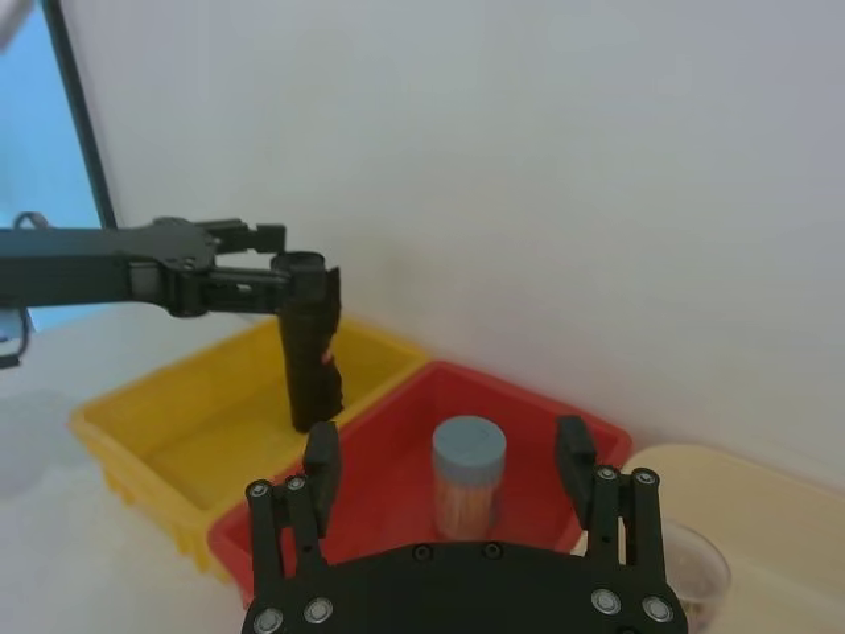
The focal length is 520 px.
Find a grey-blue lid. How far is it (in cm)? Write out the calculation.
Pixel: (470, 443)
Endpoints: (433, 451), (505, 451)
Span in pixels = 505 − 433 = 72 px
Physical span ≈ 4.6 cm
Distance from the camera = focal length × physical span ÷ span in pixels = 520 × 4.6 ÷ 72 = 33.2 cm
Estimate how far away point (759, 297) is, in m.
0.320
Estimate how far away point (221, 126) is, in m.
0.580
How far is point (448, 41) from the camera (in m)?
0.384
